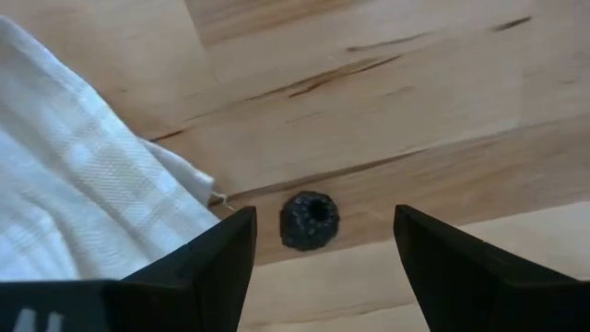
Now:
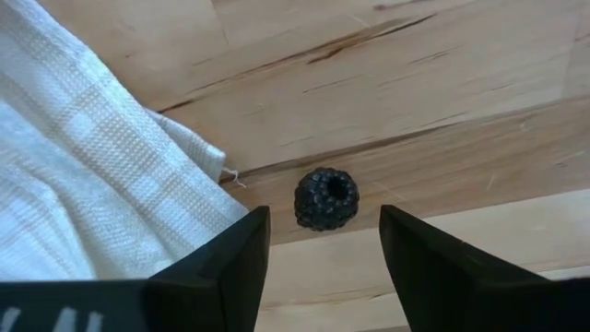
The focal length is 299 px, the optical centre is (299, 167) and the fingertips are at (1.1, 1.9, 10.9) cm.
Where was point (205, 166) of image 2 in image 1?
[194, 191]
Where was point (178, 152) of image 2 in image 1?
[169, 179]
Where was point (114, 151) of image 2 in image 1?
[110, 178]
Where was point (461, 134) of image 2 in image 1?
[432, 158]
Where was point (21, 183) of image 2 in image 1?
[20, 210]
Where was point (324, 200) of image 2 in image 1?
[306, 222]
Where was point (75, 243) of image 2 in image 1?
[69, 266]
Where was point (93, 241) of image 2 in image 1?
[87, 263]
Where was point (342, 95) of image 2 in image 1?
[322, 125]
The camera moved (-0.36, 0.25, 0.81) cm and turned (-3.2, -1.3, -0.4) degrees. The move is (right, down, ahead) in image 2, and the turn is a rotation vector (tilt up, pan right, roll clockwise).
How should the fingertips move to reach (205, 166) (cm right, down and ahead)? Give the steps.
Match in image 1: (194, 191)
Lens distortion: small
Corrected for the turn = (194, 191) rotated by (3.2, 1.3, 0.4) degrees = (202, 173)
Disparity in y = 173 − 166 = 7 px, too small to triangulate
Depth ≈ 10.3 cm
Right of the camera = (x − centre x) × depth / focal length = (205 − 299) × 10.3 / 299 = -3.2 cm
Down from the camera = (y − centre y) × depth / focal length = (166 − 167) × 10.3 / 299 = 0.0 cm
Offset = (right, down, depth) − fingertips = (-3.2, 0.0, 10.3) − (1.1, 1.9, 10.9) = (-4.3, -1.9, -0.6) cm
If I closed now, would that point be between the fingertips? no
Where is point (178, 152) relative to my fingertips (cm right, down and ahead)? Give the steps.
Match in image 1: (169, 179)
Lens distortion: small
Corrected for the turn = (169, 179) rotated by (3.2, 1.3, 0.4) degrees = (177, 161)
Disparity in y = 161 − 152 = 9 px, too small to triangulate
Depth ≈ 9.5 cm
Right of the camera = (x − centre x) × depth / focal length = (178 − 299) × 9.5 / 299 = -3.8 cm
Down from the camera = (y − centre y) × depth / focal length = (152 − 167) × 9.5 / 299 = -0.5 cm
Offset = (right, down, depth) − fingertips = (-3.8, -0.5, 9.5) − (1.1, 1.9, 10.9) = (-4.9, -2.4, -1.4) cm
If I closed now, would that point be between the fingertips? no
